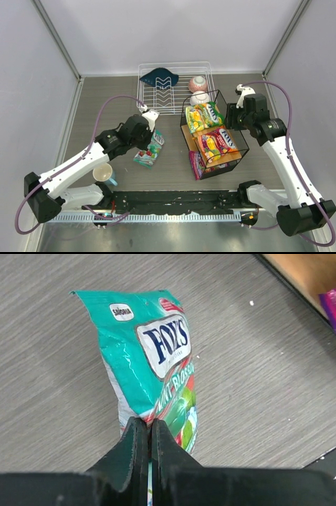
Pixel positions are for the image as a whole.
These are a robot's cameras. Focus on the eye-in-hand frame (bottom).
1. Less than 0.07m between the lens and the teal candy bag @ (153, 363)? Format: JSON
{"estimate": false}
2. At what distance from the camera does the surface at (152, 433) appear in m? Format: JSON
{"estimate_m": 0.116}
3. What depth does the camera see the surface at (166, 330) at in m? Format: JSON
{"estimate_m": 0.180}
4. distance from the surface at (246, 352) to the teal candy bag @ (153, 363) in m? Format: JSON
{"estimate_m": 0.186}
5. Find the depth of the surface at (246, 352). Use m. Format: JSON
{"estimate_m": 0.309}
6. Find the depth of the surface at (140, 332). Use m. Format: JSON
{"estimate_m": 0.151}
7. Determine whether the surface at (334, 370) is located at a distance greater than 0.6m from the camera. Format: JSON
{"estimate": false}
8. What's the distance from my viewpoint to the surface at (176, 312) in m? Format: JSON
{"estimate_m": 0.214}
